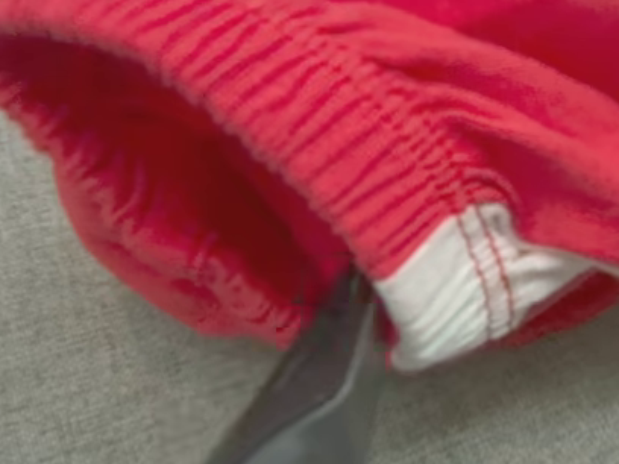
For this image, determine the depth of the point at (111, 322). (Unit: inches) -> approximately 5.7 inches
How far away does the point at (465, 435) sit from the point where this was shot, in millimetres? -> approximately 133 millimetres
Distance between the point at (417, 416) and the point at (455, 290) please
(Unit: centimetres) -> approximately 4.9 centimetres
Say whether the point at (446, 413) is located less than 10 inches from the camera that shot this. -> yes
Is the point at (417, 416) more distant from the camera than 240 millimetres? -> no
